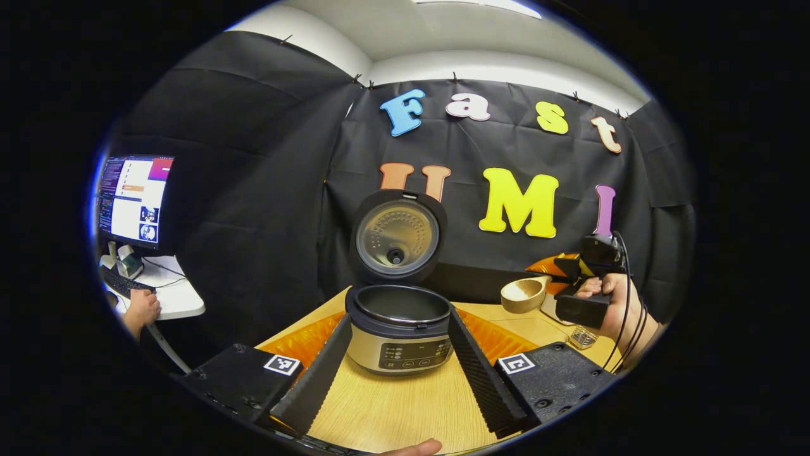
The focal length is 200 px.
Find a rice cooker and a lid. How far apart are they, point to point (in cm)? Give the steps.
Rice cooker: pixel (400, 346), depth ≈ 23.2 cm
Lid: pixel (400, 219), depth ≈ 41.8 cm
Difference across the image ≈ 20.5 cm
Depth difference = 41.8 - 23.2 = 18.6 cm
Distance = sqrt(difference across the image^2 + depth difference^2) = sqrt(20.5^2 + 18.6^2) = 27.7 cm
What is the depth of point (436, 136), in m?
0.802
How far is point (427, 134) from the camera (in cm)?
81.7
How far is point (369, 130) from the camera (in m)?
0.899
